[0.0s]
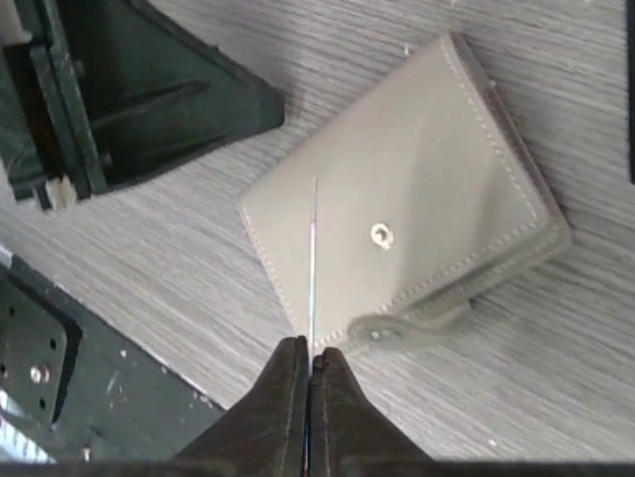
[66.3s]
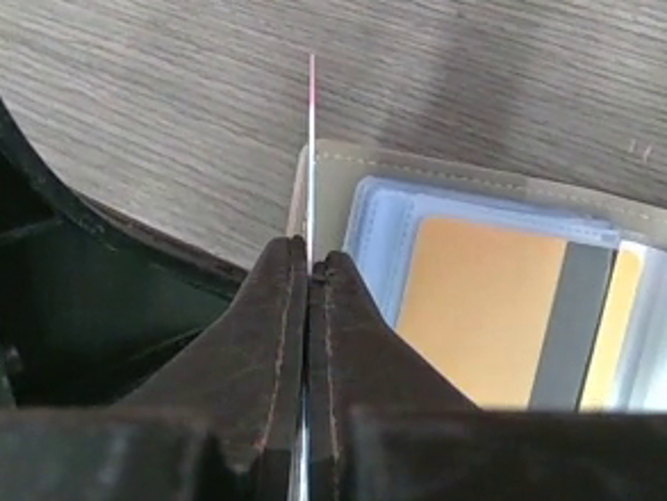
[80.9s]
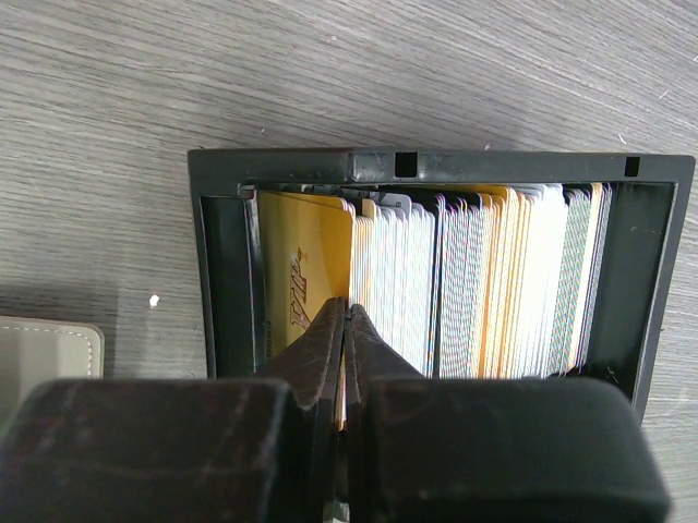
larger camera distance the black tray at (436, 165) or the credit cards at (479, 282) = credit cards
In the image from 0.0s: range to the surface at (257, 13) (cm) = 26.6
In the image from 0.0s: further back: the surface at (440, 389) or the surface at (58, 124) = surface at (440, 389)
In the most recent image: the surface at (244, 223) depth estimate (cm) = 15.3
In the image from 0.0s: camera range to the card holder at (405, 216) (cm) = 21.4
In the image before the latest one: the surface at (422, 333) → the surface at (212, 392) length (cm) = 13.7
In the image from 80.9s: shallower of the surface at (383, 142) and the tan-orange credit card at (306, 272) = tan-orange credit card at (306, 272)
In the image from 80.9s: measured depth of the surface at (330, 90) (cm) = 18.2
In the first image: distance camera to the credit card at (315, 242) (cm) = 23.6
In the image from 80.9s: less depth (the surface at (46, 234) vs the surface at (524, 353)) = surface at (46, 234)
